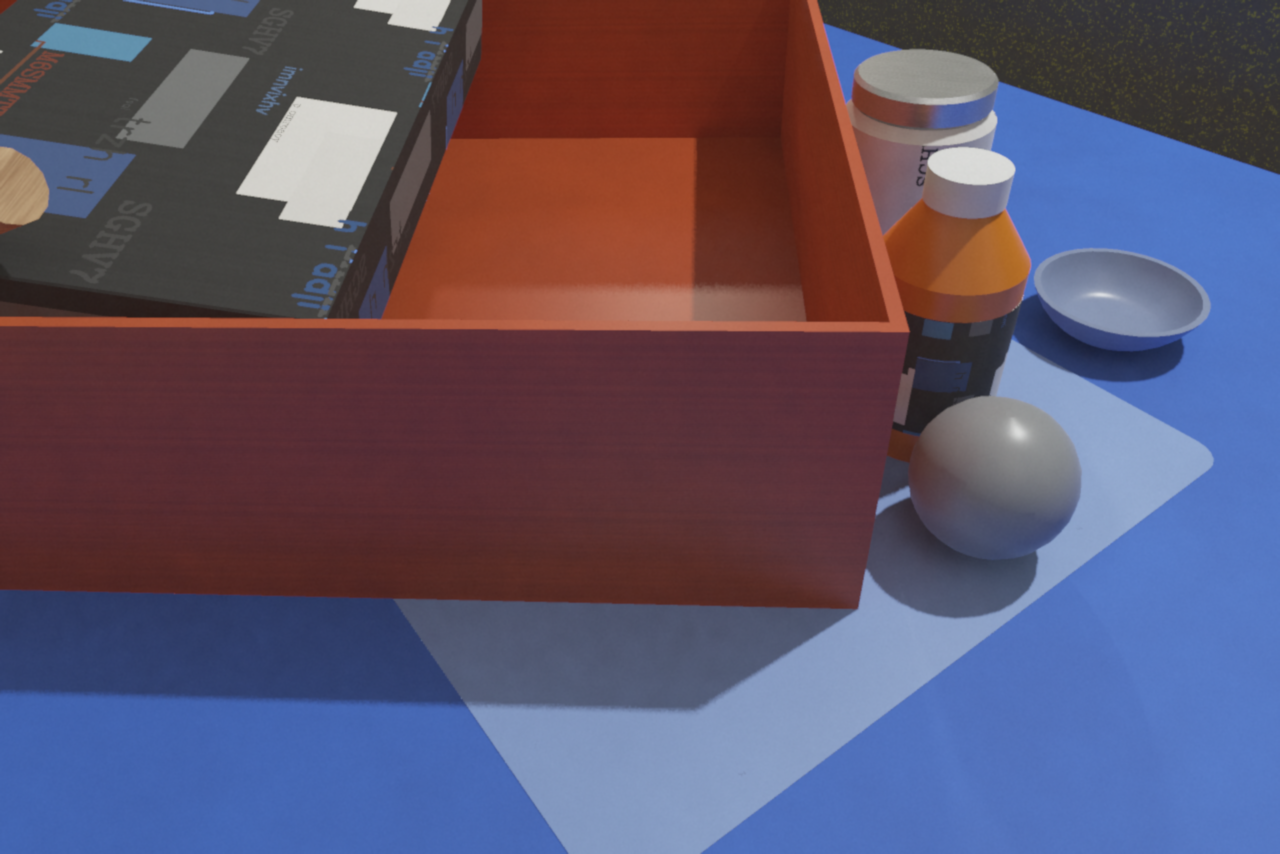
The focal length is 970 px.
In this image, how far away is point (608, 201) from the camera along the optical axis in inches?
22.90

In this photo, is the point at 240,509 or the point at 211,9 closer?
the point at 240,509

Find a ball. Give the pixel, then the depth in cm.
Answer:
(995, 477), 32.4 cm

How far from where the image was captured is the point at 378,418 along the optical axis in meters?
0.298

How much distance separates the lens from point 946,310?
35.3cm

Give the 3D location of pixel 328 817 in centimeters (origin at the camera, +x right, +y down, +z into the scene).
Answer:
(-9.4, 11.8, 29.1)

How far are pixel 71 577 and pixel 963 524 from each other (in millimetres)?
323

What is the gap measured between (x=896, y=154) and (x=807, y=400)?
21.3 centimetres

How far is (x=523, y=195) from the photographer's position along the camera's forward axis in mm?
591

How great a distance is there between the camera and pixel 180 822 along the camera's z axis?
0.956 feet

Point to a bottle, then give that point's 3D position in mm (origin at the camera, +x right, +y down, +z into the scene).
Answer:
(955, 288), at (114, -50, 348)

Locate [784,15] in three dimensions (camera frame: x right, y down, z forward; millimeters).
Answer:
(89, -253, 594)

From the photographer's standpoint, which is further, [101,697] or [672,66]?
[672,66]

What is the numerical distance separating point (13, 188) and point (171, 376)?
8.4 cm

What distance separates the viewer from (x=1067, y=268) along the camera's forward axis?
486 mm

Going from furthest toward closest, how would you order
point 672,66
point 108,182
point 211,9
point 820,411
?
point 672,66
point 211,9
point 108,182
point 820,411

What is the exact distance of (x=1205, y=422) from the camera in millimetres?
418

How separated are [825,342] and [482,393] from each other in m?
0.102

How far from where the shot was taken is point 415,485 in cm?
31.7
